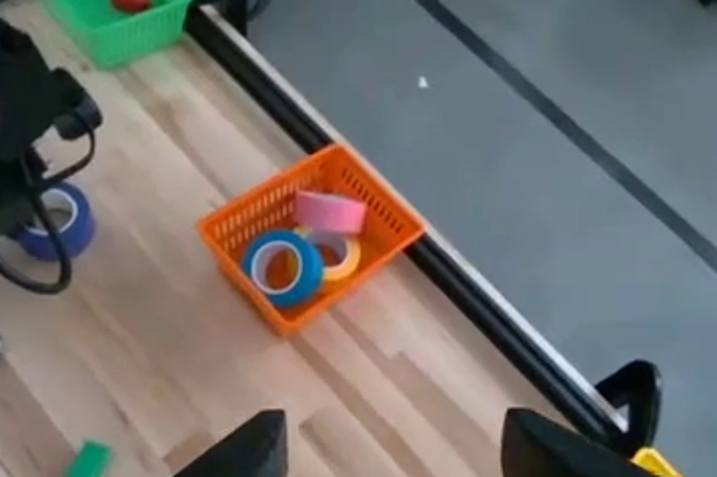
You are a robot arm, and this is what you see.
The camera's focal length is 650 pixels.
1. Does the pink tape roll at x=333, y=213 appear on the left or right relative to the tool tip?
left
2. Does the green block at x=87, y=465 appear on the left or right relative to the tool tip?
left
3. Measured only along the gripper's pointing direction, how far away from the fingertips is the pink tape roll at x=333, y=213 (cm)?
43.5 cm
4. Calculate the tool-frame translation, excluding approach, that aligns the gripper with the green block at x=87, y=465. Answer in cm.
18.6 cm to the left and 19.0 cm down
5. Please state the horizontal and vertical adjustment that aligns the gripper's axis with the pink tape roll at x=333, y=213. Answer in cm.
1.9 cm to the left and 4.6 cm down
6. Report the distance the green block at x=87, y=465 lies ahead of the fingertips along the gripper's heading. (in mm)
283 mm
